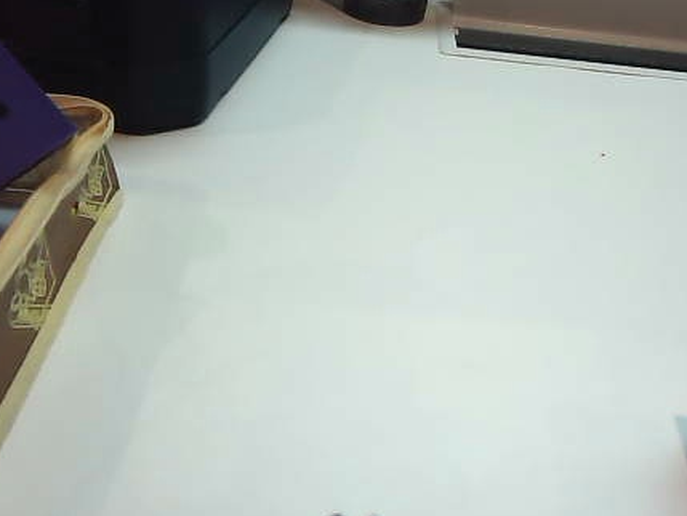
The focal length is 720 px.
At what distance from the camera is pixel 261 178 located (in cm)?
41.3

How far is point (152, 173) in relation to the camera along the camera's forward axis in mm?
411

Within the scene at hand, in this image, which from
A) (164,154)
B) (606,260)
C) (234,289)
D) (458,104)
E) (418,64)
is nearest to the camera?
(234,289)

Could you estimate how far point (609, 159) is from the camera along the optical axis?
46.2 cm

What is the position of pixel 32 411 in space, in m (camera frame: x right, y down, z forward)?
(-0.109, 0.054, 0.273)

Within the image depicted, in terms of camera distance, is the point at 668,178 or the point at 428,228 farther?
the point at 668,178

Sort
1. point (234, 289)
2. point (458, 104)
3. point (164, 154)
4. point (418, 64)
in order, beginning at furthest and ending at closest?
point (418, 64)
point (458, 104)
point (164, 154)
point (234, 289)

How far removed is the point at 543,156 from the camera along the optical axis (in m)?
0.46

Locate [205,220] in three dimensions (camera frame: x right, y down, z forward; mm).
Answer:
(-69, -19, 377)

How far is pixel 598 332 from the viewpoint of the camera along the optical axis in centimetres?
32.0

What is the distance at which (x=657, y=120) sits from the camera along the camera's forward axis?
51.5 cm

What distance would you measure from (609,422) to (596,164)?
0.739 ft

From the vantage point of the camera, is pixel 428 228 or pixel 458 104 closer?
pixel 428 228

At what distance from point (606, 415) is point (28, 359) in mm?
220

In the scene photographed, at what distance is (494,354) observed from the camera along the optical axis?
30.5cm

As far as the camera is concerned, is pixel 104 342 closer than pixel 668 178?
Yes

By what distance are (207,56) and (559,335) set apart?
0.26 meters

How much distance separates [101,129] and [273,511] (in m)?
0.19

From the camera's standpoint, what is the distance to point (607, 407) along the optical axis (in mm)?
283

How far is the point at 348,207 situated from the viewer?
1.295 feet

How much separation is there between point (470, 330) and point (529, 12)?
456 mm

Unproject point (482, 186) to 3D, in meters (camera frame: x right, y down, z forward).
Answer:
(0.082, -0.042, 0.422)

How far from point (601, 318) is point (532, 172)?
138 mm
